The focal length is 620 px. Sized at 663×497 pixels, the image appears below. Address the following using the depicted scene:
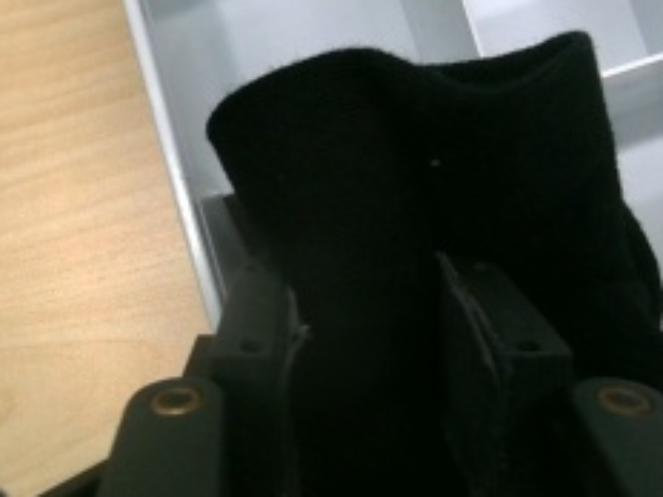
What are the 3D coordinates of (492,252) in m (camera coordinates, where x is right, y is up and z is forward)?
(0.025, -0.001, 0.097)

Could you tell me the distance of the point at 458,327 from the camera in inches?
3.46

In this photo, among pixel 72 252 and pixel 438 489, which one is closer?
pixel 438 489

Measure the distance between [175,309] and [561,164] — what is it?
12.6 cm

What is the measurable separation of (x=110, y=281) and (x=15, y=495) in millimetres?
72

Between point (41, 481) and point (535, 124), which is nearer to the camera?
point (535, 124)

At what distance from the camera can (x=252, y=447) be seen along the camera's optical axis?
74 mm

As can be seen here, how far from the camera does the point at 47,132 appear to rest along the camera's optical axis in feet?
0.619

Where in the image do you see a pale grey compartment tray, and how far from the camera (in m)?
[172,135], 0.094 m

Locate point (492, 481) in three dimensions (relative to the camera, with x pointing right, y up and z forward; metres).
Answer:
(0.020, -0.029, 0.077)

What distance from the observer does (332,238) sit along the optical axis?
9.1cm

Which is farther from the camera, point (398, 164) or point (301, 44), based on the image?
point (301, 44)

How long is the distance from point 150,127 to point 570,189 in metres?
0.134

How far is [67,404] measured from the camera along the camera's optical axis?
0.184m

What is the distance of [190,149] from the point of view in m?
0.095

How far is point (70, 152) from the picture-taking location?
7.41 inches

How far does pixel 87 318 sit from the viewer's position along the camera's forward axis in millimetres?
185

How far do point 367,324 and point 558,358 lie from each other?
0.098 feet
